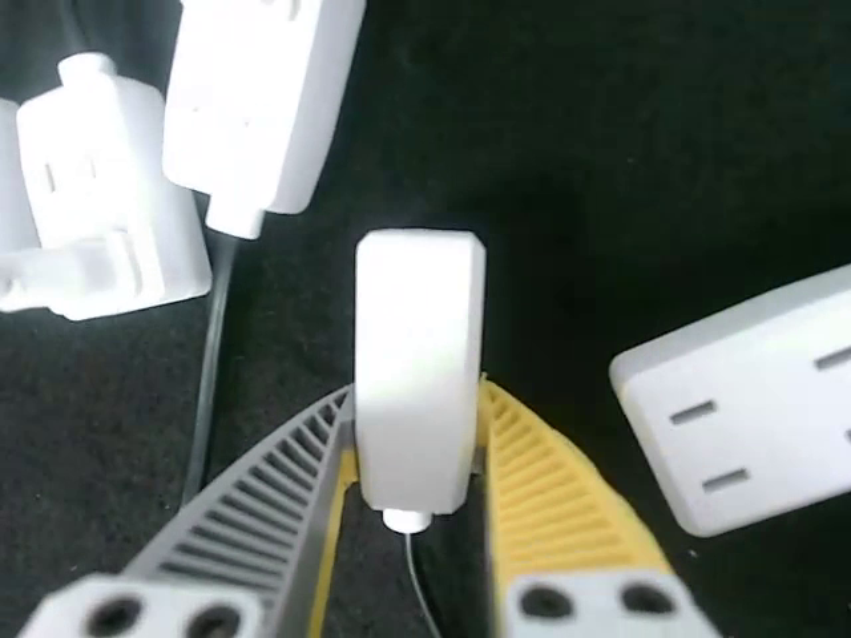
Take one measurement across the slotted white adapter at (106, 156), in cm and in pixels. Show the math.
Actual size ≈ 5.3 cm
Endpoints: (106, 56), (106, 315)
Apparent size = 315 − 56 = 259 px
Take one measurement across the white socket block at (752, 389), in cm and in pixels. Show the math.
Actual size ≈ 3.2 cm
Endpoints: (726, 309), (792, 510)
Apparent size = √((792 − 726)² + (510 − 309)²) = 212 px
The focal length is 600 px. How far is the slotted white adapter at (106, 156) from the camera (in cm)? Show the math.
Depth = focal length × actual size / apparent size = 600 × 5.3 / 259 = 12.3 cm
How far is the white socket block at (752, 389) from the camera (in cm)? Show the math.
Depth = focal length × actual size / apparent size = 600 × 3.2 / 212 = 9.1 cm
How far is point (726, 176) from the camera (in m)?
0.107
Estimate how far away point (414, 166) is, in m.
0.122
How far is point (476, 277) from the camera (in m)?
0.100
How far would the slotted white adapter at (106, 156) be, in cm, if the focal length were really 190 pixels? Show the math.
Depth = focal length × actual size / apparent size = 190 × 5.3 / 259 = 3.9 cm
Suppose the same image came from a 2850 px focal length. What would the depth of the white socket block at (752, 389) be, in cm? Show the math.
Depth = focal length × actual size / apparent size = 2850 × 3.2 / 212 = 43.0 cm
